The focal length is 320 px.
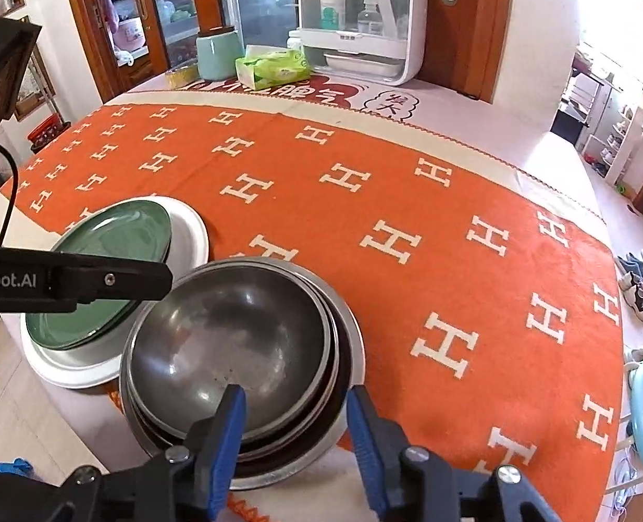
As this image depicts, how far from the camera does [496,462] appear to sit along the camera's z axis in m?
0.168

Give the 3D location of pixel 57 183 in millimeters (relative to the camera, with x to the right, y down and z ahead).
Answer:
(-463, -163, 413)

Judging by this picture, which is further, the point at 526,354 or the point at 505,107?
the point at 505,107

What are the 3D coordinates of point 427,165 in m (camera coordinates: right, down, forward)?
(0.139, -0.128, 0.393)

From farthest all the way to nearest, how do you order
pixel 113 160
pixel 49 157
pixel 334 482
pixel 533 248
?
pixel 49 157
pixel 113 160
pixel 533 248
pixel 334 482

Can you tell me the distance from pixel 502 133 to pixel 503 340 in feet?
1.496

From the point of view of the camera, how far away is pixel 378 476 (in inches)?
2.63

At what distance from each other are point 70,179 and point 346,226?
47.9 cm

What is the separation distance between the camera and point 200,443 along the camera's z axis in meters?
0.075

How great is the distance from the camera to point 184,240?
0.276 meters

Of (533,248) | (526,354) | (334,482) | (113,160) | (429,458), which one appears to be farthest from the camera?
(113,160)

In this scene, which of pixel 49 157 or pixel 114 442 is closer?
pixel 114 442

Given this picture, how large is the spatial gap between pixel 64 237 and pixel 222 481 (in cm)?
34.7

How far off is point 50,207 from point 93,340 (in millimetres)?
347

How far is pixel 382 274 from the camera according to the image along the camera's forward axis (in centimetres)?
27.4

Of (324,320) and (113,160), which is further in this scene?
(113,160)

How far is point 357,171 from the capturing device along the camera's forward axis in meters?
0.376

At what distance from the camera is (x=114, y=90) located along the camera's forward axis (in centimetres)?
119.1

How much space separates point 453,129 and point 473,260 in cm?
30.5

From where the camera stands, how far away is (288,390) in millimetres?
161

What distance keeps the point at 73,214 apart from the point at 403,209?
433 mm

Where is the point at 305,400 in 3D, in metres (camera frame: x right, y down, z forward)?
(-0.007, 0.066, 0.139)

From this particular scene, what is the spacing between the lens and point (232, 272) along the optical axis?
0.625 ft
